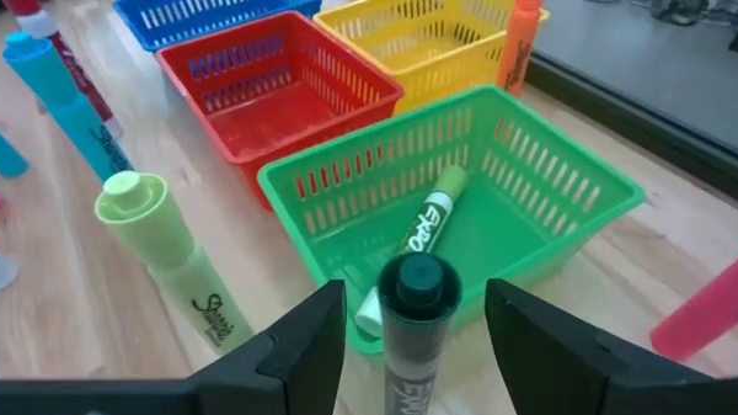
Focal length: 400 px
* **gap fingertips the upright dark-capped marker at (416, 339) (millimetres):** 22
